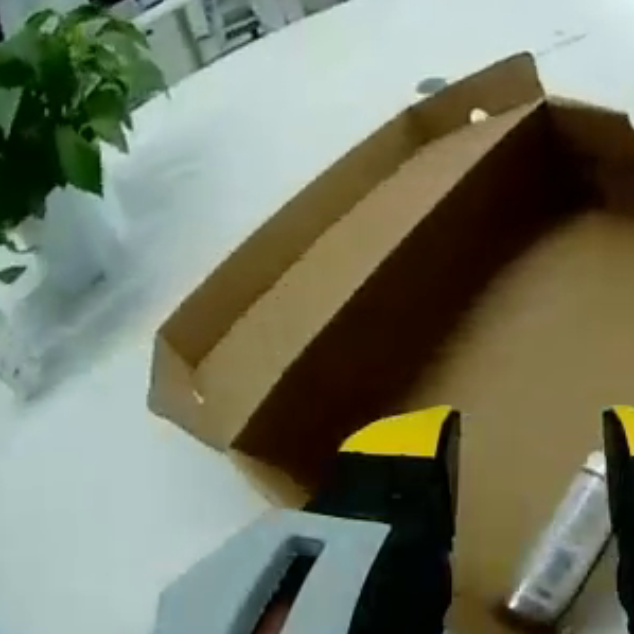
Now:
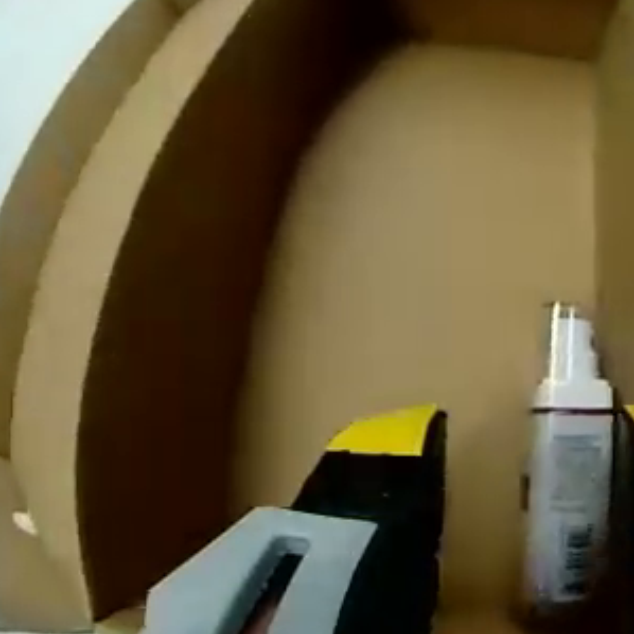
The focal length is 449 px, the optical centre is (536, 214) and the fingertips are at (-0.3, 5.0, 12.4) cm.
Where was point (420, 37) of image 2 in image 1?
[599, 205]
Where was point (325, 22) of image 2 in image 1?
[528, 181]
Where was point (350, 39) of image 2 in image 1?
[546, 195]
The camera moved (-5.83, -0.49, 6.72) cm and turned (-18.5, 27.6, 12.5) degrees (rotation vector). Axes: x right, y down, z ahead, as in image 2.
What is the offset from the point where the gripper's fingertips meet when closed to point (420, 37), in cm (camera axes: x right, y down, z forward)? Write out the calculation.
Match in image 1: (599, 205)
Lens distortion: too large to triangulate
Depth ≈ 23.7 cm
Right of the camera ≈ -6.6 cm
Down from the camera ≈ -10.1 cm
From the fingertips = (right, down, depth) − fingertips = (-6.6, -10.1, 23.7) − (-0.3, 5.0, 12.4) = (-6.3, -15.1, 11.3) cm
Would the fingertips close on that exact spot? no
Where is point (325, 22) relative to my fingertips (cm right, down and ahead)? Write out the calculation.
Match in image 1: (528, 181)
Lens distortion: too large to triangulate
Depth ≈ 19.0 cm
Right of the camera ≈ -10.5 cm
Down from the camera ≈ -9.5 cm
From the fingertips = (right, down, depth) − fingertips = (-10.5, -9.5, 19.0) − (-0.3, 5.0, 12.4) = (-10.2, -14.5, 6.6) cm
Would the fingertips close on that exact spot? no
